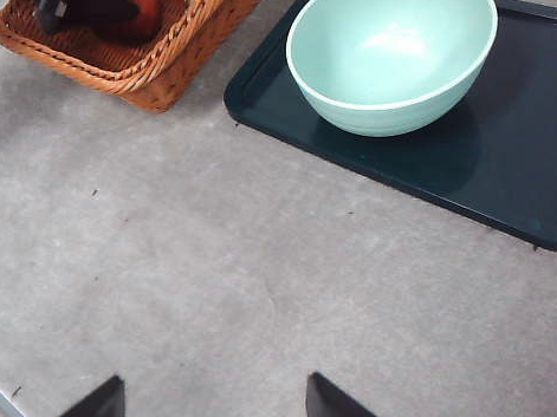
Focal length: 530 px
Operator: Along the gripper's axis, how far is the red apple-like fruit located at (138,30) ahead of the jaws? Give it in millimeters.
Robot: 382 millimeters
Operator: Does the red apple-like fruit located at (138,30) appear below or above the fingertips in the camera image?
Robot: Above
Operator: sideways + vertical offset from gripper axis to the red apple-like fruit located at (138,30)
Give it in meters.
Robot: 0.062 meters to the left, then 0.093 meters up
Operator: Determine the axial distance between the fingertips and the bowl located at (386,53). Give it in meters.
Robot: 0.296 meters
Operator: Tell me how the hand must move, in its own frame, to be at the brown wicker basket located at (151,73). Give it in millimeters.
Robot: 43 millimeters to the left, then 61 millimeters up, then 289 millimeters forward
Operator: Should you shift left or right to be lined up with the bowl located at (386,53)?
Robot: Right
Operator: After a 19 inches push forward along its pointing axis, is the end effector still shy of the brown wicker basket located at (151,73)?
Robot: No
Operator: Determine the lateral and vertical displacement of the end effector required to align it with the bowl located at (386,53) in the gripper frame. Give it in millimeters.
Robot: 120 millimeters to the right, then 74 millimeters up
